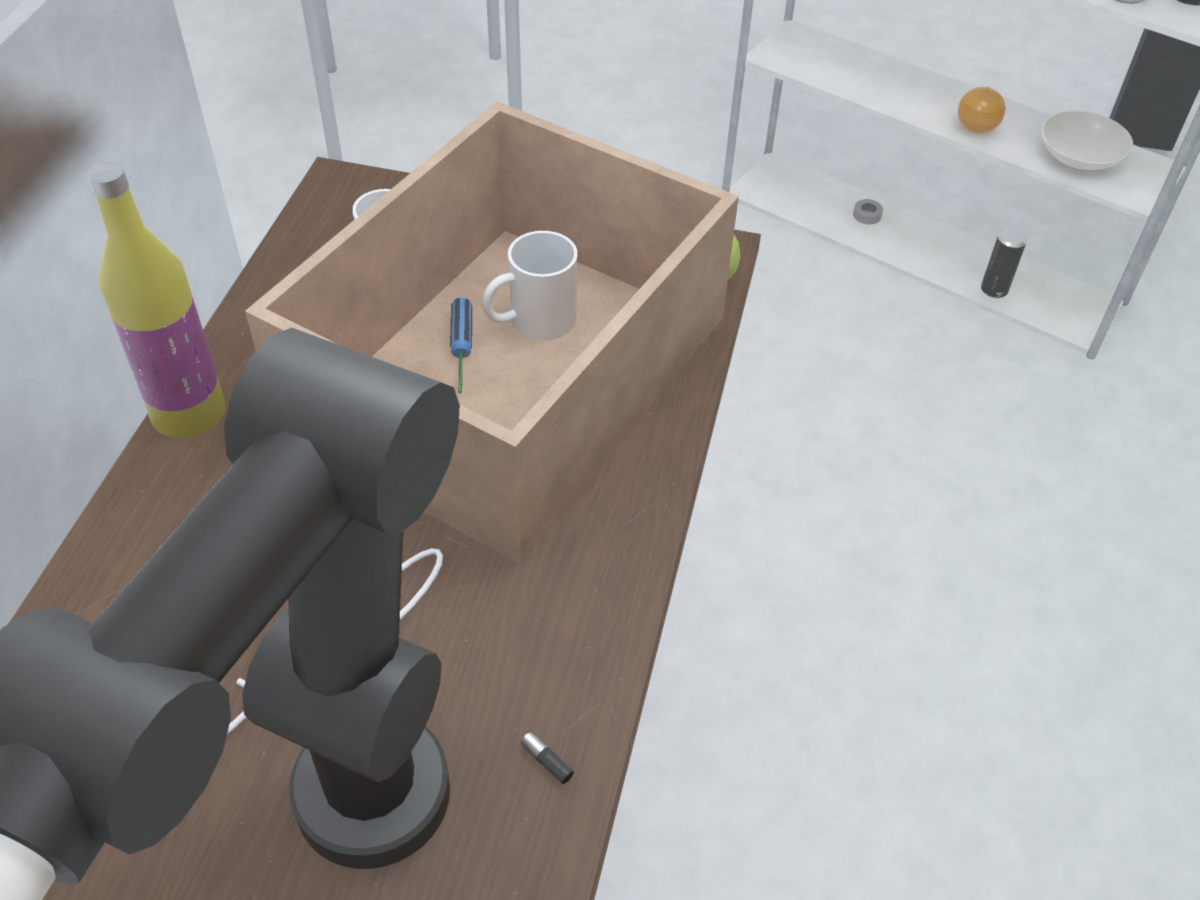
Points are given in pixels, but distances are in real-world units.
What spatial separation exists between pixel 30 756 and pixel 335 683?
0.780 feet

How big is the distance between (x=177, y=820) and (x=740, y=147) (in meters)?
2.25

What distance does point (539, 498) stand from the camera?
1.13 metres

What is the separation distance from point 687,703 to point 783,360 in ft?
2.41

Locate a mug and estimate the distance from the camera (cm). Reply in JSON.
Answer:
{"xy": [538, 294], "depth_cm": 130.1}

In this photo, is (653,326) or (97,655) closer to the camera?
(97,655)

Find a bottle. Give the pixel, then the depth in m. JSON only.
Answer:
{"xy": [154, 314], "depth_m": 1.129}

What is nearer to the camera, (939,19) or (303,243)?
(303,243)

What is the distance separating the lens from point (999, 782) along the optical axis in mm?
1729

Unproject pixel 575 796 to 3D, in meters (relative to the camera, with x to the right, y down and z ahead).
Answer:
(-0.020, 0.284, 1.013)

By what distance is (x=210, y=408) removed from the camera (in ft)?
4.09

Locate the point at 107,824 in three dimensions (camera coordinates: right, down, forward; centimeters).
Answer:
(-24.0, 18.3, 60.3)

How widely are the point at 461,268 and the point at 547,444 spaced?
1.312ft

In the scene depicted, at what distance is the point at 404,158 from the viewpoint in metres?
2.63

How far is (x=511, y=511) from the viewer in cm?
110.7

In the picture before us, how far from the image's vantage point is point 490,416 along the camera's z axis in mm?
1278

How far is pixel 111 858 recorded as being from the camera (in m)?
0.97

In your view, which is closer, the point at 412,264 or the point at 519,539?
the point at 519,539

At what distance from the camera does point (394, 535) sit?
0.77 m
